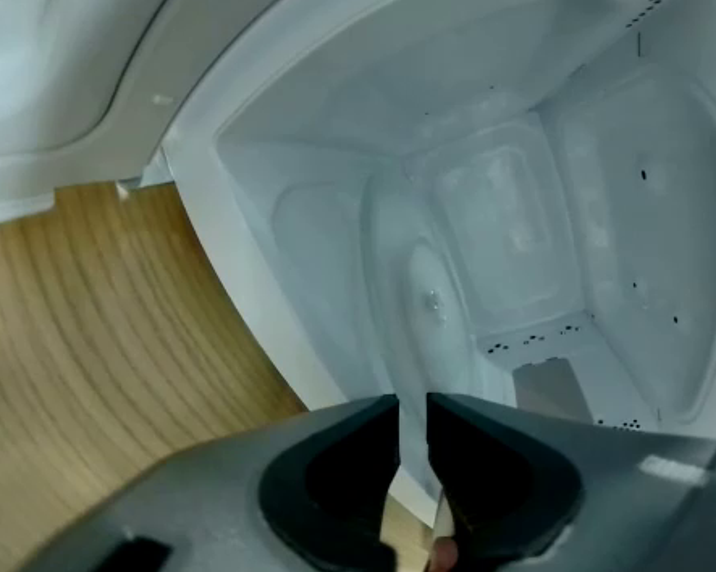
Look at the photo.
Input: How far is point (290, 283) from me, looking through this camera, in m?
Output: Roughly 0.084 m.
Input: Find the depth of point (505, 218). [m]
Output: Roughly 0.261 m.
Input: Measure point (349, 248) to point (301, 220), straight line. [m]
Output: About 0.036 m apart.
